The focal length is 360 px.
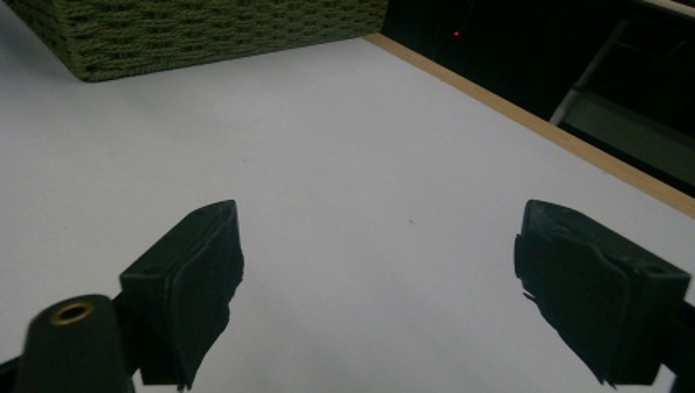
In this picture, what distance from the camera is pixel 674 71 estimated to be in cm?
129.4

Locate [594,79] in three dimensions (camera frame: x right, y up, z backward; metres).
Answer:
(1.015, 0.480, -1.451)

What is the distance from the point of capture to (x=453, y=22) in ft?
6.183

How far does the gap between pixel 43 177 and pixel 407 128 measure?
268 millimetres

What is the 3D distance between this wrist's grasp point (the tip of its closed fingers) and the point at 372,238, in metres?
0.111

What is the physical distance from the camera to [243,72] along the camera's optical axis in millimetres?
342

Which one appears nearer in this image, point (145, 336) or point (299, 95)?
point (145, 336)

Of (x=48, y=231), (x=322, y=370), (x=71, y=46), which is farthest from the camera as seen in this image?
(x=71, y=46)

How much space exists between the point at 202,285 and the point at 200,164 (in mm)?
183

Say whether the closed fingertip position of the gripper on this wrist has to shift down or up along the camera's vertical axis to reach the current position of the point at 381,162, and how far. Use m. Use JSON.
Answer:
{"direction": "up", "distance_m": 0.033}

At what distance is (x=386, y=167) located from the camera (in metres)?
0.278

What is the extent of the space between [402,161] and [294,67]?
16.9 centimetres

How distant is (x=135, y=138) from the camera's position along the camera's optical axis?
242mm

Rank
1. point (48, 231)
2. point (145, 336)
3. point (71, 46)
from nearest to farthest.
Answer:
point (145, 336) → point (48, 231) → point (71, 46)

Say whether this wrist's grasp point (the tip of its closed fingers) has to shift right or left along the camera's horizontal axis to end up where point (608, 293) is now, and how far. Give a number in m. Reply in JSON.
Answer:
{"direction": "right", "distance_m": 0.040}

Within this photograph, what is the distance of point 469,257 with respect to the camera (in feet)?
0.746

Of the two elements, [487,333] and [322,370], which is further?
[487,333]

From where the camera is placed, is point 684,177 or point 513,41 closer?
point 684,177

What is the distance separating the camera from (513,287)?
0.217 meters

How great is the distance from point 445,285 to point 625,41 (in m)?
1.655

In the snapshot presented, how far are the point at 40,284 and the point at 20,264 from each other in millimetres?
16

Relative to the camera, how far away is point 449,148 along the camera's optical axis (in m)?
0.320

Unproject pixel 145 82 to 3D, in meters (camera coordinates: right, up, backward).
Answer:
(-0.167, 0.094, -0.293)

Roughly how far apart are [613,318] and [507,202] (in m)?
0.229

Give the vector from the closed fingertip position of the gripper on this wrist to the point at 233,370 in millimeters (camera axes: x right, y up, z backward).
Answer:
(-57, -67, -37)

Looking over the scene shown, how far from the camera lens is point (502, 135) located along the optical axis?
0.362 meters

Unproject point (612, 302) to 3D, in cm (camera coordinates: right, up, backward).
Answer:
(4.9, -2.0, -6.5)
